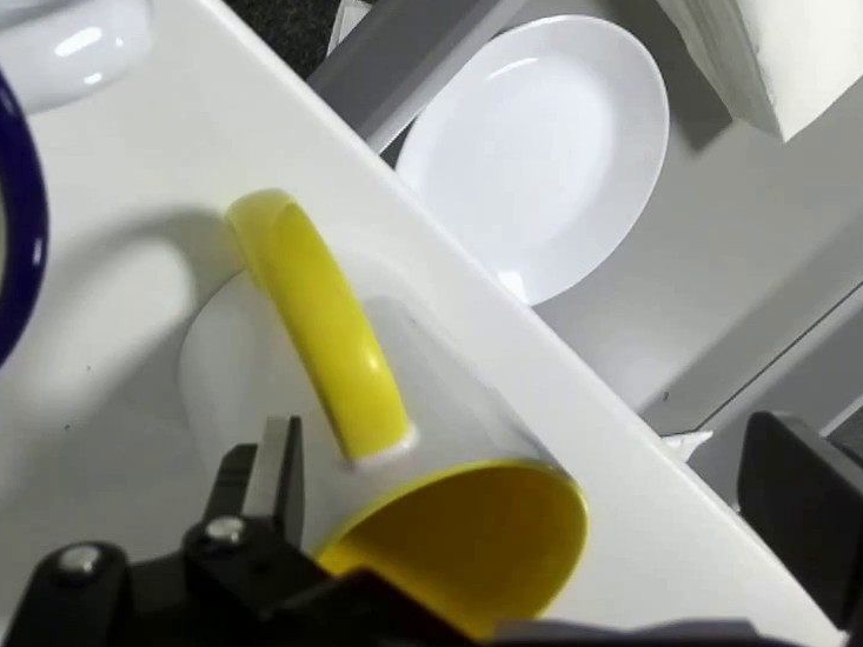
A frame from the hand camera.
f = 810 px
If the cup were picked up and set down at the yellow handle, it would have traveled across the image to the left.
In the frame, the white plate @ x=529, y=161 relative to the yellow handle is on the right.
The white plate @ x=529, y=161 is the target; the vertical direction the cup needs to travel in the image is up.
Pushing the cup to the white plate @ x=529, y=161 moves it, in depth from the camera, farther
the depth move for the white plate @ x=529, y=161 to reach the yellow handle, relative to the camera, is closer
